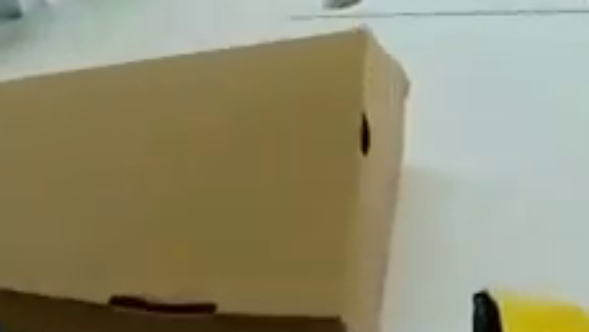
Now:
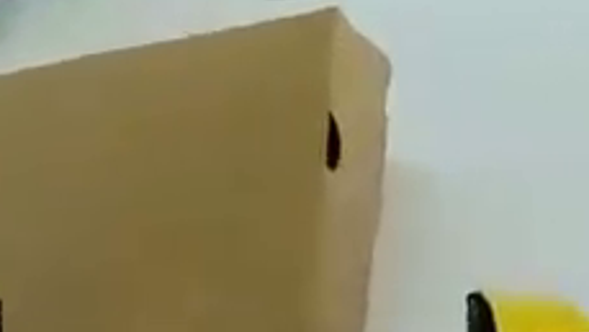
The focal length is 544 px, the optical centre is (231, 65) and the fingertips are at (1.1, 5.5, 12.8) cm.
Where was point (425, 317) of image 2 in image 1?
[433, 318]
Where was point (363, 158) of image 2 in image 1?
[392, 156]
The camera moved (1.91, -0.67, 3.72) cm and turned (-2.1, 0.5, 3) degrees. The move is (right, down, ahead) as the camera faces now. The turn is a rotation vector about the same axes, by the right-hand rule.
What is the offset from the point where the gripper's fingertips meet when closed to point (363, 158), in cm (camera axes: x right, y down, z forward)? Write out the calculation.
Match in image 1: (392, 156)
Lens distortion: small
Without the rotation = (392, 156) rotated by (2.1, -0.5, -3) degrees = (390, 127)
Disparity in y = 127 - 158 = -31 px
Pixels from centre = 127 - 65 = 62 px
Depth = (focal length · move down - pixels from centre · move ahead) / disparity = (544 · (-0.67) - 62 · 3.72) / (-31) = (-364.48 - 230.64) / (-31) = -595.12 / (-31) = 19.2 cm
Right of the camera ≈ 4.8 cm
Down from the camera ≈ 3.4 cm
From the fingertips = (right, down, depth) - fingertips = (4.8, 3.4, 19.2) - (1.1, 5.5, 12.8) = (3.7, -2.1, 6.4) cm
If I closed now, would that point be between the fingertips? no
